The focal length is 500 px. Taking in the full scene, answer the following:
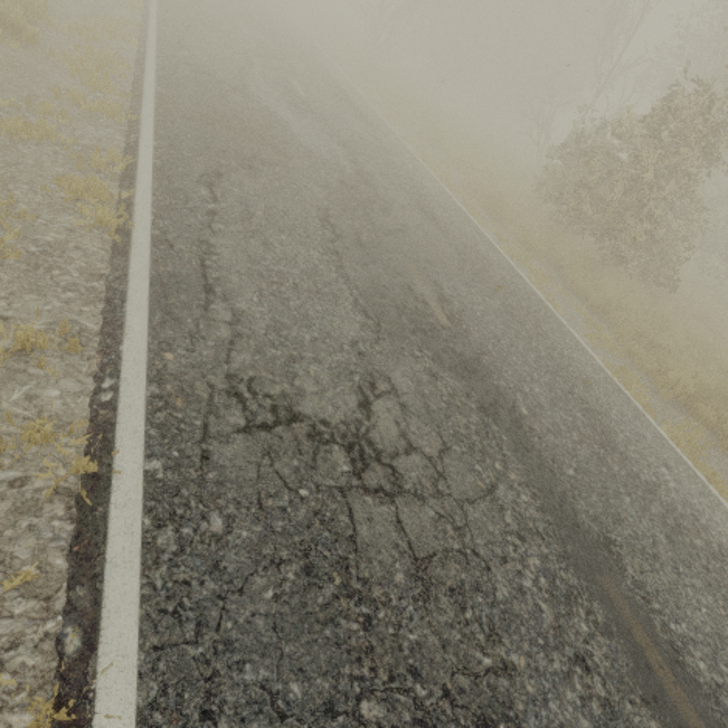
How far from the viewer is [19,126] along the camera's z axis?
6078 mm

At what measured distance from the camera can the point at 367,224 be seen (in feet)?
26.7

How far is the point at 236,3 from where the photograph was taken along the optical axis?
21.4 metres

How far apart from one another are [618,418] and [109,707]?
6.64 meters

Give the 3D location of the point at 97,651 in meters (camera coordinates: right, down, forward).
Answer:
(-1.26, 1.37, 2.43)

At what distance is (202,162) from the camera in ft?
24.0

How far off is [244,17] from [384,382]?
66.1ft

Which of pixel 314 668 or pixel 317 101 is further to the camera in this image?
pixel 317 101

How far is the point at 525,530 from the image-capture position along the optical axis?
4.13m

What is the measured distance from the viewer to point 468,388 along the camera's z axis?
5507mm

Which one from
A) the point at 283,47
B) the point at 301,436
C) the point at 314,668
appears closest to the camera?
the point at 314,668

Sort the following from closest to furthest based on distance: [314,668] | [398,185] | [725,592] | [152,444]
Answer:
[314,668], [152,444], [725,592], [398,185]

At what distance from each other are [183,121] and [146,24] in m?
6.29

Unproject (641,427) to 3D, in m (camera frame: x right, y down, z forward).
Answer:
(4.09, 0.93, 7.01)

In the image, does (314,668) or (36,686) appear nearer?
(36,686)

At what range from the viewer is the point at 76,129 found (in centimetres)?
683

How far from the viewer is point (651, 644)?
3.71m

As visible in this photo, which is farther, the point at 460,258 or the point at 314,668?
the point at 460,258

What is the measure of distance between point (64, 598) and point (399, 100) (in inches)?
944

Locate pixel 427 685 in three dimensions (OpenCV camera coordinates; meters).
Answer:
(0.38, 1.86, 2.82)

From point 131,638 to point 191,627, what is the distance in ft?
0.92

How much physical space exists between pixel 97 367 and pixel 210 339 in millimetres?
907

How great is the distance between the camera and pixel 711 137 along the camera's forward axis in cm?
1166
